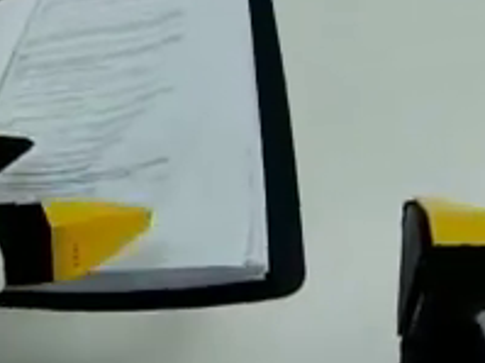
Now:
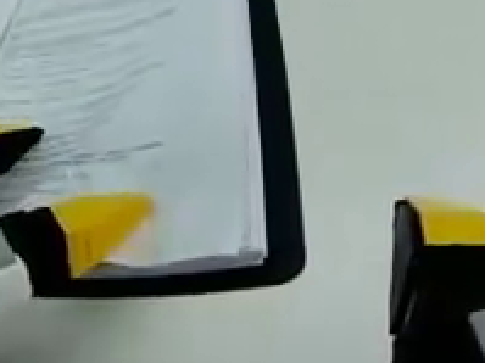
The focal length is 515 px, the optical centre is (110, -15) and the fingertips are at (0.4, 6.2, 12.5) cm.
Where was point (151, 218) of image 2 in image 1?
[152, 229]
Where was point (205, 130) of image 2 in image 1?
[210, 148]
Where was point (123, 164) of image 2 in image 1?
[128, 179]
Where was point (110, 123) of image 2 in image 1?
[120, 143]
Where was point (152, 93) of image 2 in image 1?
[160, 115]
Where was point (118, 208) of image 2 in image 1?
[112, 213]
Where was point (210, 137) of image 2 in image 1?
[214, 155]
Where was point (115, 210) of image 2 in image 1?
[109, 214]
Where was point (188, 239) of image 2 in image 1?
[191, 250]
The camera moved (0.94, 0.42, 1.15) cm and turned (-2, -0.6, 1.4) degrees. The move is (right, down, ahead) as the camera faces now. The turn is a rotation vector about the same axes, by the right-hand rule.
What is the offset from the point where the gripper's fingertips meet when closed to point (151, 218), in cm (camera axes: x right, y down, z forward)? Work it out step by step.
Match in image 1: (152, 229)
Lens distortion: too large to triangulate
Depth by eye ≈ 20.7 cm
Right of the camera ≈ 1.8 cm
Down from the camera ≈ 10.2 cm
From the fingertips = (right, down, depth) - fingertips = (1.8, 10.2, 20.7) - (0.4, 6.2, 12.5) = (1.4, 4.0, 8.2) cm
If I closed now, would that point be between the fingertips? no
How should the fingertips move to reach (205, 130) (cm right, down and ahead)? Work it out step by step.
Match in image 1: (210, 148)
Lens distortion: too large to triangulate
Depth by eye ≈ 23.3 cm
Right of the camera ≈ 4.5 cm
Down from the camera ≈ 6.9 cm
From the fingertips = (right, down, depth) - fingertips = (4.5, 6.9, 23.3) - (0.4, 6.2, 12.5) = (4.1, 0.7, 10.8) cm
If I closed now, would that point be between the fingertips? no
